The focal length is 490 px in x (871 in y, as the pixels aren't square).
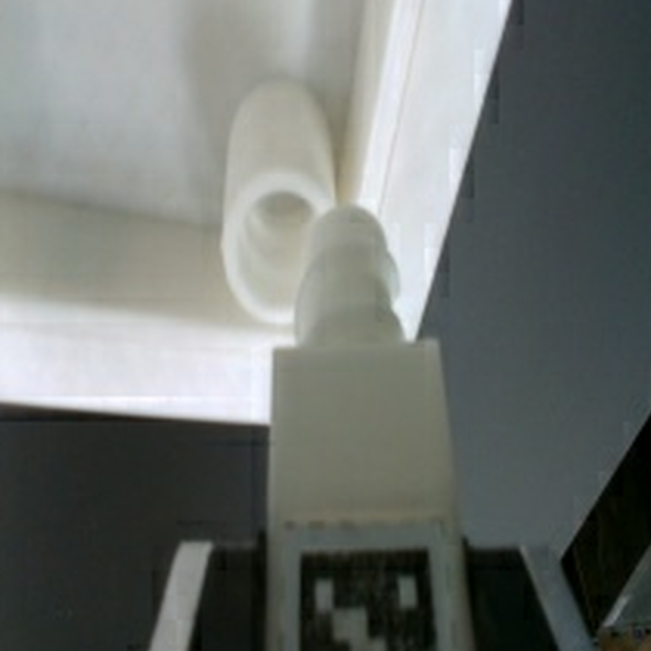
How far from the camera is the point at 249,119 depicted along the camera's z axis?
14.3cm

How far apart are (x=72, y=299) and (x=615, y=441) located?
0.807 ft

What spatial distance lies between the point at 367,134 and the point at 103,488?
167 millimetres

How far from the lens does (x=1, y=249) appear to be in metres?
0.15

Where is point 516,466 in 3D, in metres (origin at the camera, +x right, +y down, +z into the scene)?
(0.097, 0.040, 0.249)

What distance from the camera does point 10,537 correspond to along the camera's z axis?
23.8 cm

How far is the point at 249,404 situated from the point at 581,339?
14.5 centimetres

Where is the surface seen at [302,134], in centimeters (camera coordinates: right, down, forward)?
(-0.7, -3.1, 13.9)

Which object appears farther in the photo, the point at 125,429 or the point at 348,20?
the point at 125,429

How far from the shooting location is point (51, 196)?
15.6 cm

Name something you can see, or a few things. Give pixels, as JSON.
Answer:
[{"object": "round corner socket", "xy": [277, 199]}, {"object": "held leg", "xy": [358, 441]}]

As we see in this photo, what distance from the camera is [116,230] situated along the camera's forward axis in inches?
6.23

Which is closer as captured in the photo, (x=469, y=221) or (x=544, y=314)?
(x=469, y=221)

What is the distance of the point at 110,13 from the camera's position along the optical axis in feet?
0.44

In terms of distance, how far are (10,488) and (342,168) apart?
0.17 meters

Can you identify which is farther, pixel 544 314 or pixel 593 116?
pixel 544 314

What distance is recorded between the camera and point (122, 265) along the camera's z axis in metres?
0.15

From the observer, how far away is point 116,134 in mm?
149
